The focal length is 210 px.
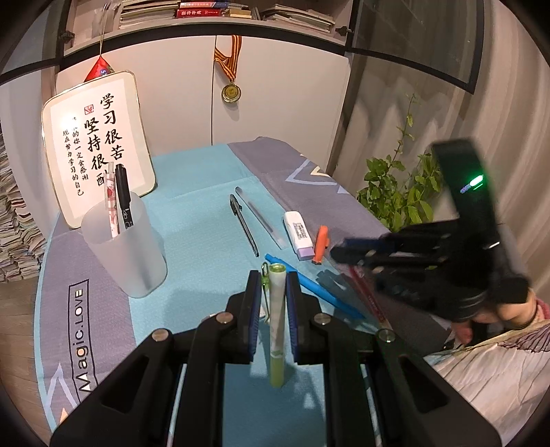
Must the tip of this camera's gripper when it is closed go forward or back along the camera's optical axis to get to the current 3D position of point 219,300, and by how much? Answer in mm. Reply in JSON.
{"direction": "forward", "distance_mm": 82}

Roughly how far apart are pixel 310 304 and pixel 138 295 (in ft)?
0.664

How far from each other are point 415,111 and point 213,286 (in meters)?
0.801

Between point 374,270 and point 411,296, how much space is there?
0.124ft

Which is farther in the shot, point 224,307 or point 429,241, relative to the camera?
point 224,307

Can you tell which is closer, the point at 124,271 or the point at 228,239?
the point at 124,271

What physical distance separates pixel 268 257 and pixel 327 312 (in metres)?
0.097

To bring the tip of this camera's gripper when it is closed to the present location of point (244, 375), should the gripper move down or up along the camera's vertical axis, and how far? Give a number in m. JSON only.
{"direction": "down", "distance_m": 0.105}

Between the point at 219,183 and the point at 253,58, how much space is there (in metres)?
0.470

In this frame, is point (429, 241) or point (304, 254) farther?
point (304, 254)

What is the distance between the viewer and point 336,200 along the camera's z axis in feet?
1.240

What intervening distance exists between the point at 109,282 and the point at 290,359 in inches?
9.14

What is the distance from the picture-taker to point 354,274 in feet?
0.652

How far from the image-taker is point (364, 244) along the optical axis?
0.188 metres

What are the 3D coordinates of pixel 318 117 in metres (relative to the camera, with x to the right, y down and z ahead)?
(0.171, -0.437, 0.769)

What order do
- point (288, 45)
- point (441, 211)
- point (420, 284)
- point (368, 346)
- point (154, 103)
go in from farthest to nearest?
point (441, 211) > point (288, 45) > point (154, 103) > point (420, 284) > point (368, 346)

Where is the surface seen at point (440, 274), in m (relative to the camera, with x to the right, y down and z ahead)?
(0.102, 0.031, 0.099)

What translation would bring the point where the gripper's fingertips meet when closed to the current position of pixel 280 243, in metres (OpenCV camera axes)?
(0.006, -0.009, 0.150)

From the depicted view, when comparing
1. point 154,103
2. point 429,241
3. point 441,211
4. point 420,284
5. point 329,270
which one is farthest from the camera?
point 441,211

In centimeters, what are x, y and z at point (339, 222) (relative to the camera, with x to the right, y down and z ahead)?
(10.3, -0.2, 33.3)

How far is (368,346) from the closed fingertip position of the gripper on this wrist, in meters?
0.075

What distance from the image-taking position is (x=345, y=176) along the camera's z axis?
1.005m

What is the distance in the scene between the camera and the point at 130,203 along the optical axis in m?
0.179

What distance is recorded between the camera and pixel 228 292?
222 millimetres

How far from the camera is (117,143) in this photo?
0.861 feet

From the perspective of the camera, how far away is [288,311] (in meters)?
0.094

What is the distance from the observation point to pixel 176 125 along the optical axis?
56.1cm
